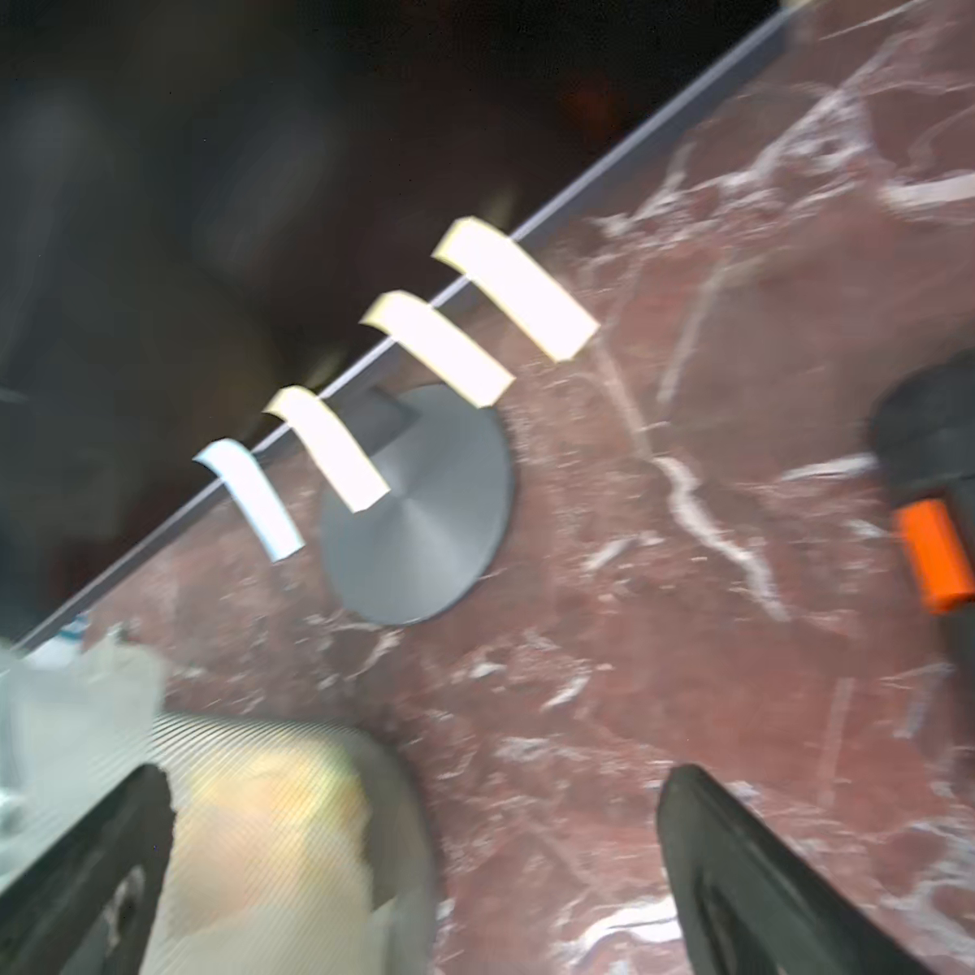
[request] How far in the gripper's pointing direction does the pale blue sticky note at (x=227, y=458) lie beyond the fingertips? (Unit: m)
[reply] 0.22 meters along the approach axis.
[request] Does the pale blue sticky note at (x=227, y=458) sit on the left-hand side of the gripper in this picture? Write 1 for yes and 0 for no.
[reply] 1
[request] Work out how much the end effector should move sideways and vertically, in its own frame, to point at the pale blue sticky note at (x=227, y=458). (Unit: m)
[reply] Go 0.11 meters to the left and 0.04 meters down.
